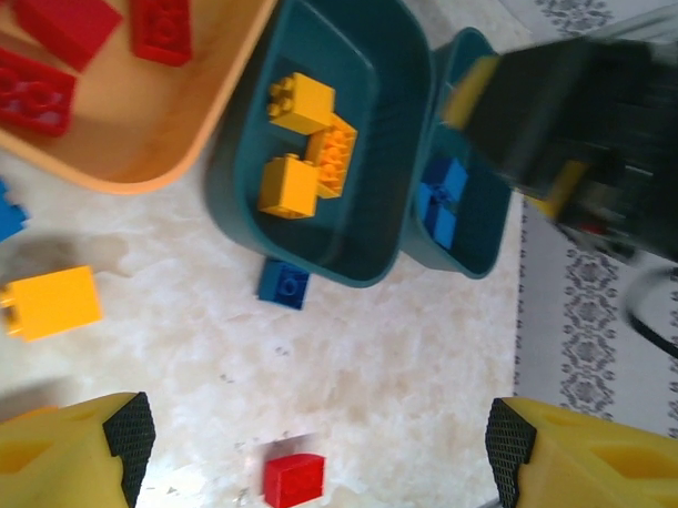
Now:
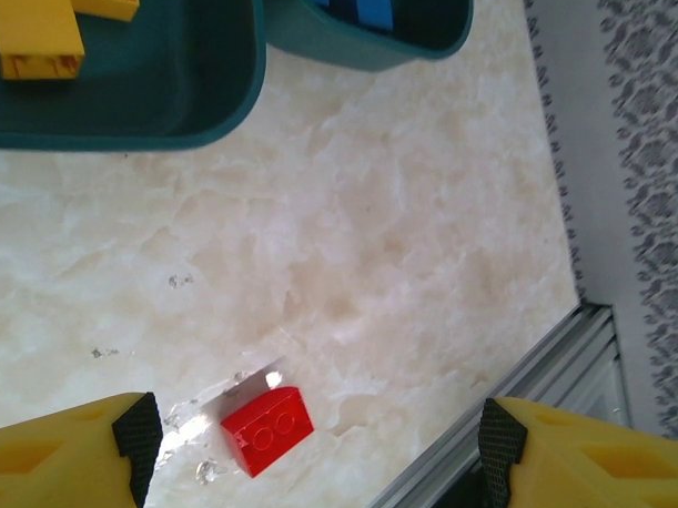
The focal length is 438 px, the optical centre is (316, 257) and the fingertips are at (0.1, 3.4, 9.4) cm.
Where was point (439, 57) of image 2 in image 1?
[473, 277]
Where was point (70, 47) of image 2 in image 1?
[306, 211]
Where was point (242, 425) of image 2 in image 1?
[283, 468]
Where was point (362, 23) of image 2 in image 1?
[435, 240]
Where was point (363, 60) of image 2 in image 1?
[428, 260]
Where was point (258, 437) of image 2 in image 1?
[289, 482]
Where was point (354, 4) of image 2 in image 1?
[433, 228]
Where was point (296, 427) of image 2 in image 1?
[312, 487]
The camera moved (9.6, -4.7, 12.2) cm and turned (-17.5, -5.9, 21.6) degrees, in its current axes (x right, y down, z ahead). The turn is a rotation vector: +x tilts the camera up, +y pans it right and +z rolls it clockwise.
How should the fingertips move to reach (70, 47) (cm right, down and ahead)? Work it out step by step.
Same point in image 1: (306, 211)
Lens distortion: small
With the camera's turn undone = (306, 211) rotated by (17.5, 5.9, -21.6) degrees = (307, 69)
Shift in x = 307 - 70 = 237 px
Pixels from centre = 307 - 316 = -9 px
Depth = (focal length * move right - pixels from centre * move ahead) / shift = (438 * 9.6 - (-9) * 12.2) / 237 = (4204.8 - (-109.8)) / 237 = 4314.6 / 237 = 18.2 cm
Right of the camera ~ -10.4 cm
Down from the camera ~ -8.9 cm
From the fingertips = (right, down, depth) - fingertips = (-10.4, -8.9, 18.2) - (0.1, 3.4, 9.4) = (-10.5, -12.3, 8.8) cm
Would closing now pinch that exact spot? no
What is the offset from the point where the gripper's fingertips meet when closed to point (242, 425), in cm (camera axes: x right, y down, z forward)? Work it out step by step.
Same point in image 1: (283, 468)
Lens distortion: small
With the camera's turn undone = (283, 468) rotated by (17.5, 5.9, -21.6) degrees = (378, 313)
Shift in x = 378 - 242 = 136 px
Pixels from centre = 378 - 316 = 62 px
Depth = (focal length * move right - pixels from centre * move ahead) / shift = (438 * 9.6 - 62 * 12.2) / 136 = (4204.8 - 756.4) / 136 = 3448.4 / 136 = 25.4 cm
Right of the camera = (x - centre x) * depth / focal length = (242 - 316) * 25.4 / 438 = -4.3 cm
Down from the camera = (y - centre y) * depth / focal length = (425 - 257) * 25.4 / 438 = 9.7 cm
From the fingertips = (right, down, depth) - fingertips = (-4.3, 9.7, 25.4) - (0.1, 3.4, 9.4) = (-4.4, 6.3, 16.0) cm
Would closing now pinch that exact spot? no
